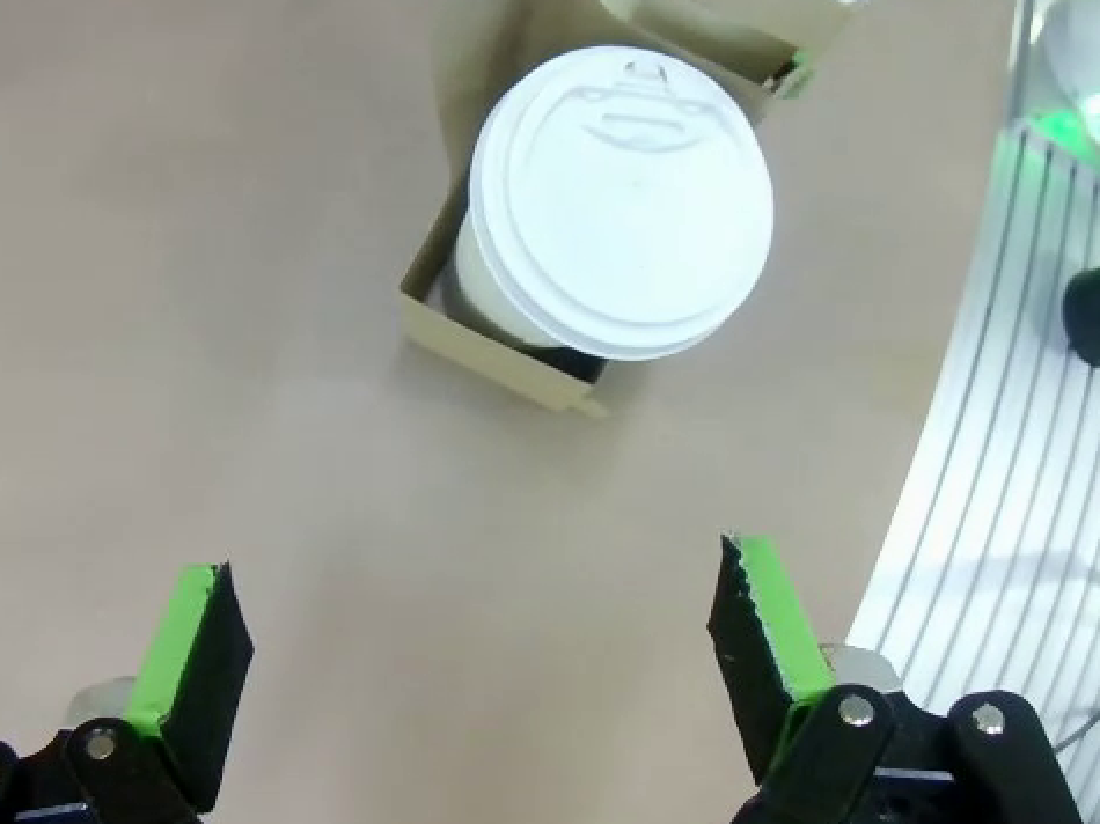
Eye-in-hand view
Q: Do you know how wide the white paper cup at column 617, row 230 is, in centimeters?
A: about 9 centimeters
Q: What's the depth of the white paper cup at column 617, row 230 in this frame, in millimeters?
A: about 223 millimeters
